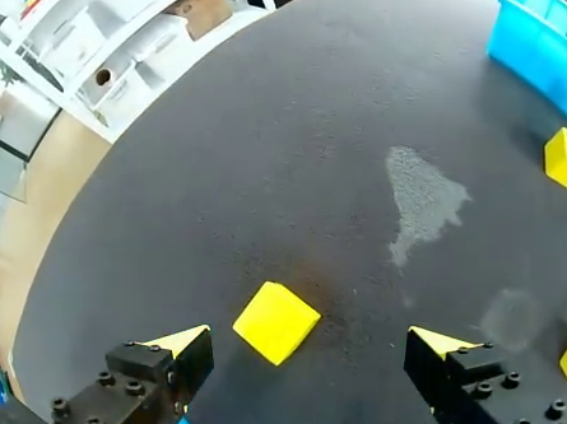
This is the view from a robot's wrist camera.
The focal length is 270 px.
Q: Let me know whether the yellow cube located at (277,320) exceeds 0.7 in in width.
A: yep
Q: What is the distance between the camera and the yellow cube located at (277,320), in inches? Number only.
A: 4.8
